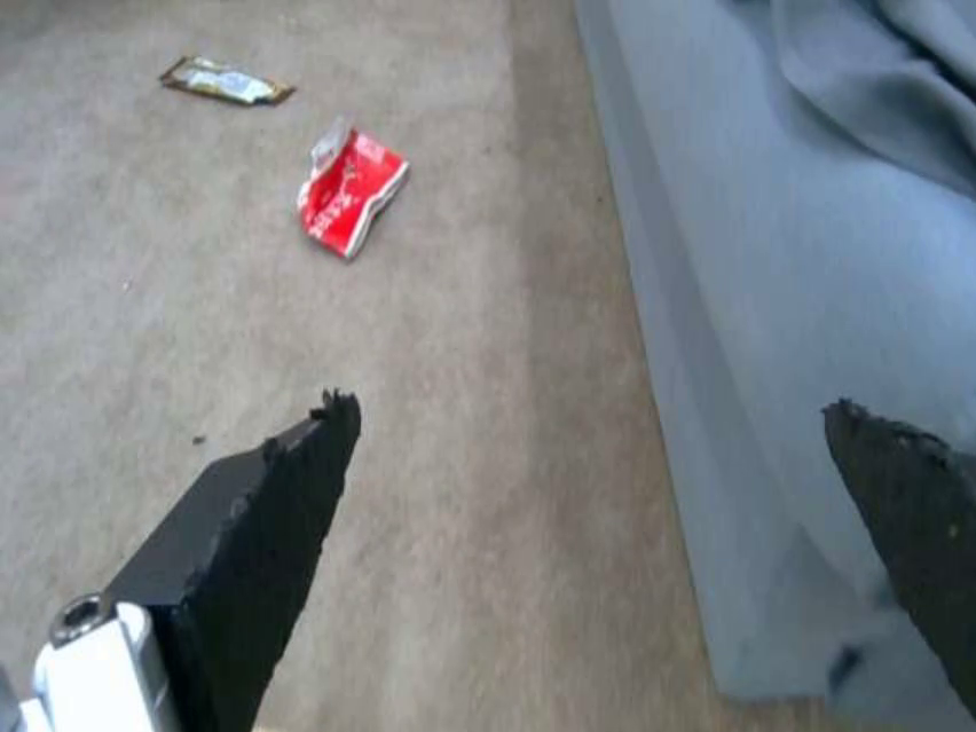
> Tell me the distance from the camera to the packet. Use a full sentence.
The range from the camera to the packet is 0.694 m.
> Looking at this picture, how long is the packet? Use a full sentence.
The real-world length of the packet comes to approximately 0.153 m.
